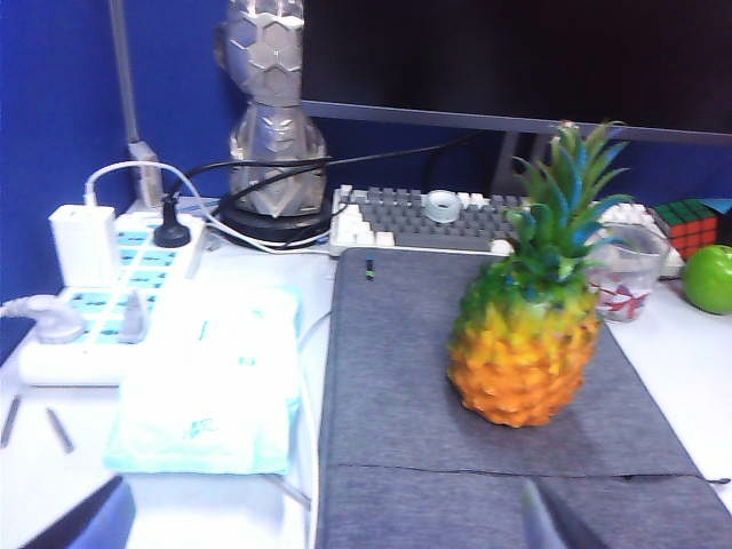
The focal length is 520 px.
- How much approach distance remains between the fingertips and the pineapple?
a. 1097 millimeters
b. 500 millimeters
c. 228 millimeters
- c.
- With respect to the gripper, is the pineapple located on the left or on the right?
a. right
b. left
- a.
